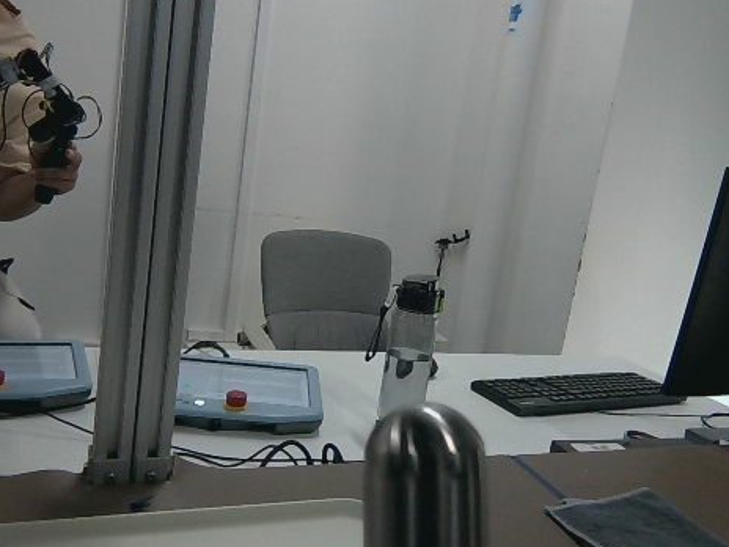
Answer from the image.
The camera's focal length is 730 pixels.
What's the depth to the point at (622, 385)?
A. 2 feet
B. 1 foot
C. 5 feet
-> C
